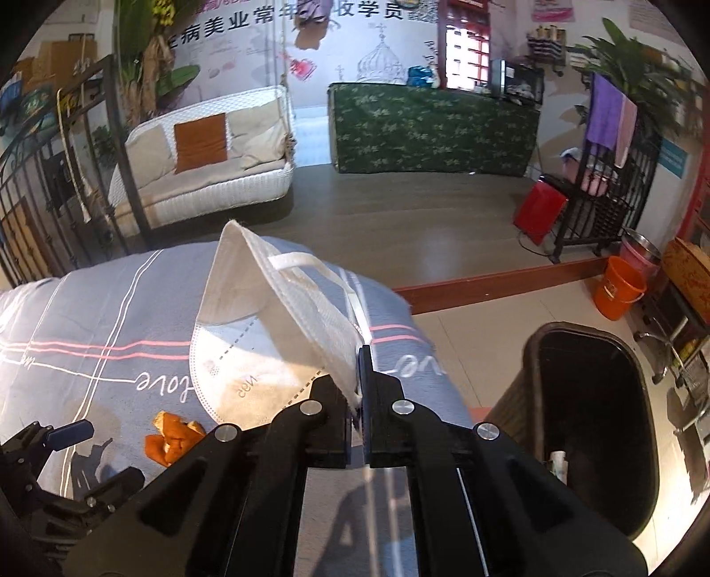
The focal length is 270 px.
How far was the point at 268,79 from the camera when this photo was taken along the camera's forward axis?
1695mm

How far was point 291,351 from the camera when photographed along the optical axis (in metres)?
0.150

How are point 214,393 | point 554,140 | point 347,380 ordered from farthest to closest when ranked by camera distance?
point 554,140 > point 214,393 > point 347,380

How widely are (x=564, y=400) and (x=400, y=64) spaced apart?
8.448 feet

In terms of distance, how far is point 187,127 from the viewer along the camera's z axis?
48.01 inches

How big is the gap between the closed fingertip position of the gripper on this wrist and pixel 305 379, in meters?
0.035

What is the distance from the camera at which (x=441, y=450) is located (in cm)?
5.8

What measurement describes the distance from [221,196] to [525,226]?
1.619m

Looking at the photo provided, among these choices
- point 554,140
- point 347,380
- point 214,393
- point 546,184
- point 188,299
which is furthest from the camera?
point 554,140

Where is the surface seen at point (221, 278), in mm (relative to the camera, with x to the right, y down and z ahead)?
(-75, -5, 138)

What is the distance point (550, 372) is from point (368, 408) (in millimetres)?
385

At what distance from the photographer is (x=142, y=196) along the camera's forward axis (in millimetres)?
1085

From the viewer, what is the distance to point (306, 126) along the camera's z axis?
2.047 m

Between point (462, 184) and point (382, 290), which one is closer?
point (382, 290)

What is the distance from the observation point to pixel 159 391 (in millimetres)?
194

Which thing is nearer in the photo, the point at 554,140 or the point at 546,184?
the point at 546,184

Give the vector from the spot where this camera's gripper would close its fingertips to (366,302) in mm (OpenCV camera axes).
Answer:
(8, -22, 138)

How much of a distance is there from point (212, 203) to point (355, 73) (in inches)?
67.33

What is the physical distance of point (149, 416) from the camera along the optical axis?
0.175 metres

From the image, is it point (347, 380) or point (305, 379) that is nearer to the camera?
point (347, 380)

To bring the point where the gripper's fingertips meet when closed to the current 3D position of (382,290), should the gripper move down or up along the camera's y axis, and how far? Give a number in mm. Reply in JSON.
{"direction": "up", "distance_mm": 33}

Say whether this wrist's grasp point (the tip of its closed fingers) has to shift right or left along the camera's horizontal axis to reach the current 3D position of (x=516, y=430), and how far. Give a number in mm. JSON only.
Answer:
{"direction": "right", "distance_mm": 183}

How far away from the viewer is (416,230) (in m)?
1.346

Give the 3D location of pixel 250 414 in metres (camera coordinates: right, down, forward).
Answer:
(-0.059, 0.070, 0.132)

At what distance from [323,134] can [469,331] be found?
2.016m

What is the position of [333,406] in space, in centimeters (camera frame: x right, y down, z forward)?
(-0.8, 3.8, 8.1)

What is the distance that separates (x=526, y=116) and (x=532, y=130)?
158mm
